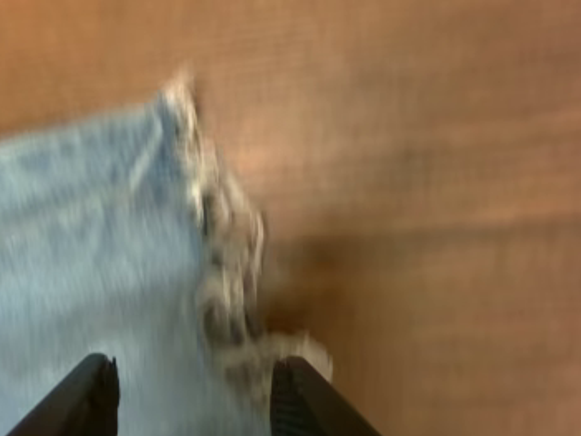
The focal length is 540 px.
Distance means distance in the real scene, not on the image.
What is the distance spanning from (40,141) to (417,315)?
0.449 feet

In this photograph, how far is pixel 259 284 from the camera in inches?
6.91

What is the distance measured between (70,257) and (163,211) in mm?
36

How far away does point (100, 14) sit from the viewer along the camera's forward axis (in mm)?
176

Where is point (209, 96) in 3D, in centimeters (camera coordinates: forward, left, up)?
(17.7, 2.7, 4.0)

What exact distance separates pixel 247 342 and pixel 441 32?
116 mm

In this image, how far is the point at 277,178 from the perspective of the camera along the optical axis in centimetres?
17.6

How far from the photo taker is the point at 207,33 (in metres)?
0.177

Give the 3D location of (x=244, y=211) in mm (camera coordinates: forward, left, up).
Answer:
(176, 16, 2)

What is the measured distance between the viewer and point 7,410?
0.174m

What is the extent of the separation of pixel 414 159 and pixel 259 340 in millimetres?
75

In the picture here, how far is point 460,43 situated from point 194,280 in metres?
0.113

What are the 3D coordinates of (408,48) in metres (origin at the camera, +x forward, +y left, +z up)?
(0.177, -0.037, 0.054)

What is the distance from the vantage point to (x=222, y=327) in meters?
0.175

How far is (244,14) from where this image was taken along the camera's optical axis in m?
0.177

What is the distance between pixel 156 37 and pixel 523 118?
120mm

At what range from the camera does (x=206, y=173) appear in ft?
0.577

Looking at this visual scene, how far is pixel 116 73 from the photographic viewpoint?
17.6 cm
